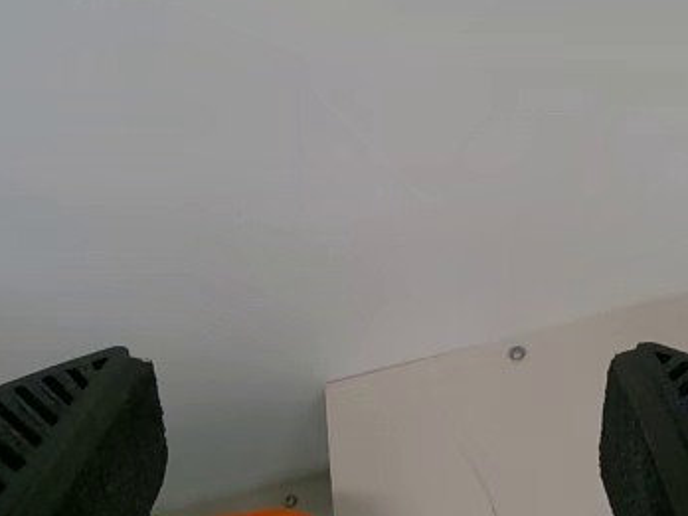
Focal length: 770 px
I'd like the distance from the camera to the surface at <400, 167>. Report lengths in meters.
roughly 0.539 m

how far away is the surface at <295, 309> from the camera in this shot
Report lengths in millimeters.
roughly 625 mm

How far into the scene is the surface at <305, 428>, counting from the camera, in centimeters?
roughly 72.7 cm

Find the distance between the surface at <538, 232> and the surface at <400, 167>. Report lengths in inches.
roughly 5.0 in

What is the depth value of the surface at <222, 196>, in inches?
roughly 21.6 in

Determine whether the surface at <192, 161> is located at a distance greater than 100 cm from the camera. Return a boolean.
false

